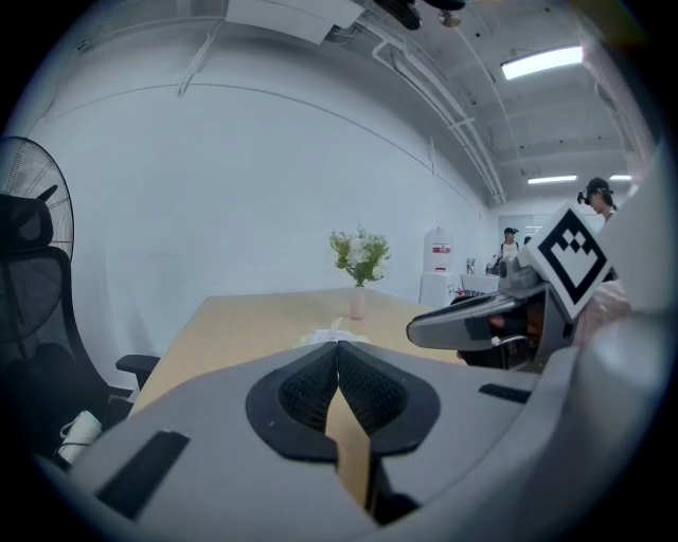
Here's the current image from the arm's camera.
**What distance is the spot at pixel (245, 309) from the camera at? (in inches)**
Looks like 23.4 inches.

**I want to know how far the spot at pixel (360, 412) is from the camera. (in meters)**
Roughly 0.080 meters.

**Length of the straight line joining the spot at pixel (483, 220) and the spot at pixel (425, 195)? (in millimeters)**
About 3096 millimeters apart.

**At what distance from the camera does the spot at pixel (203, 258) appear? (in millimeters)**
Approximately 679 millimeters.

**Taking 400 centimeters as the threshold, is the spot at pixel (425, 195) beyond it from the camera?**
No

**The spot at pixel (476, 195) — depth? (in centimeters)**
Its depth is about 277.8 centimeters.

